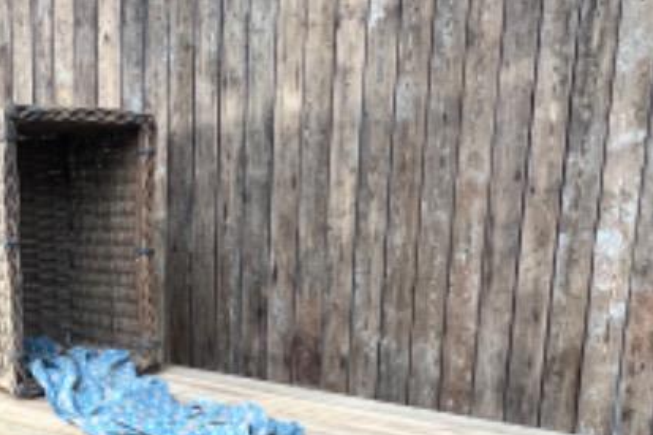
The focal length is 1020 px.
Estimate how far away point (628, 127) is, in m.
2.673
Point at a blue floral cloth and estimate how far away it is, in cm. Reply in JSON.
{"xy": [147, 405], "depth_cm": 263.0}
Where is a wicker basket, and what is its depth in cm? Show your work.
Pixel: (43, 236)
Opposite edges: (27, 394), (56, 109)
Size in the image = √((56 − 27)² + (394 − 109)²) = 286 px
Actual size ≈ 84.8 cm
Depth = focal length × actual size / size in the image = 1020 × 84.8 / 286 = 302.4 cm
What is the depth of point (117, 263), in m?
3.095
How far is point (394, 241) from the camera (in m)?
3.027
